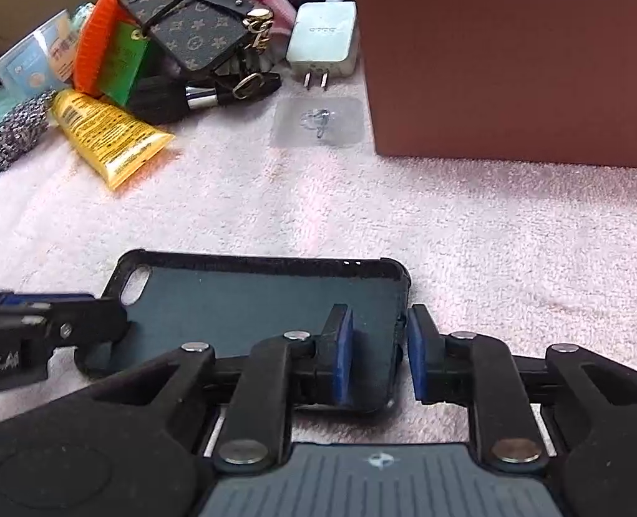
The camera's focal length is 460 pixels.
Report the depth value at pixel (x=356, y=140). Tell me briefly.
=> Pixel (x=356, y=140) sits about 24.9 cm away.
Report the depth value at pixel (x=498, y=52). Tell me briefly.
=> Pixel (x=498, y=52) sits about 17.1 cm away.
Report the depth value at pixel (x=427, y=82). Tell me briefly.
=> Pixel (x=427, y=82) sits about 19.4 cm away.
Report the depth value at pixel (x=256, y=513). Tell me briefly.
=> Pixel (x=256, y=513) sits about 5.0 cm away.
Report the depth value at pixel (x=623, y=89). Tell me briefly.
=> Pixel (x=623, y=89) sits about 16.3 cm away.
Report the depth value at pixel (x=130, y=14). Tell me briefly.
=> Pixel (x=130, y=14) sits about 30.4 cm away.
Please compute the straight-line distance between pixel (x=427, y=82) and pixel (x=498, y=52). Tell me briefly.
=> They're about 3.6 cm apart.
